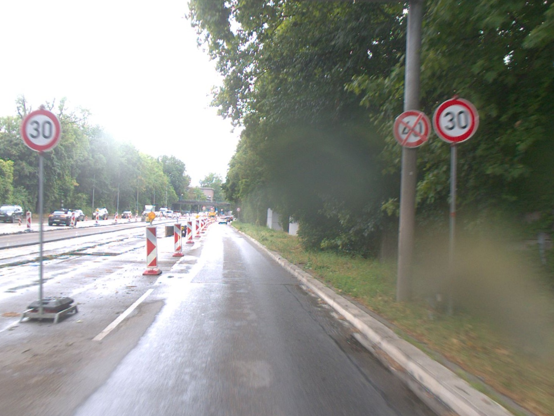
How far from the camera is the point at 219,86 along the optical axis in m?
33.1

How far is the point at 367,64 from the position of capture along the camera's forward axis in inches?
754

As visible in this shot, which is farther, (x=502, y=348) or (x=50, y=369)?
(x=502, y=348)

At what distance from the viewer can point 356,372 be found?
6799 mm

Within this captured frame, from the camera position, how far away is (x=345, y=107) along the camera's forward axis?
1732 centimetres

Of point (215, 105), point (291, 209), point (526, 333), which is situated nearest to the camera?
point (526, 333)

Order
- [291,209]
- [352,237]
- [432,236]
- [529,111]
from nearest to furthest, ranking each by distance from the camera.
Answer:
1. [529,111]
2. [432,236]
3. [352,237]
4. [291,209]

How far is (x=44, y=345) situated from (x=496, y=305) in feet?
22.4

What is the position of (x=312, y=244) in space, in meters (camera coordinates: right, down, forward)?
(1.40, 1.37, 26.54)

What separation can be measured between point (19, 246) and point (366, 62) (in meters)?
17.3

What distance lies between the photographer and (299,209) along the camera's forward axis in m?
26.7

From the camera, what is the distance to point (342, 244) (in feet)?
81.4

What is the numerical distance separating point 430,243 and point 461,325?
9.88 m

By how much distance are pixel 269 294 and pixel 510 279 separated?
15.1 ft

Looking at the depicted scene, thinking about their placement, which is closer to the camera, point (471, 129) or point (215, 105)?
point (471, 129)

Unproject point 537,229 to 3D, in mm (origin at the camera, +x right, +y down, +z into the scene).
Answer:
(4803, 378, 12472)

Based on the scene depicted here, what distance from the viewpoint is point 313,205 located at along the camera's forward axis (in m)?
26.6

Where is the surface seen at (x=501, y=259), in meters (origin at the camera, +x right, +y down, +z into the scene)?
(4.22, 0.92, 12.72)

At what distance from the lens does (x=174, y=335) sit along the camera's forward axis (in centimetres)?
874

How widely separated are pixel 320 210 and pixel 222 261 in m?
5.01

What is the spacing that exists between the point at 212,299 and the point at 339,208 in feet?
27.6

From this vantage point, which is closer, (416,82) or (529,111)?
(416,82)

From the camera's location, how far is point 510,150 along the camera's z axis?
39.9ft
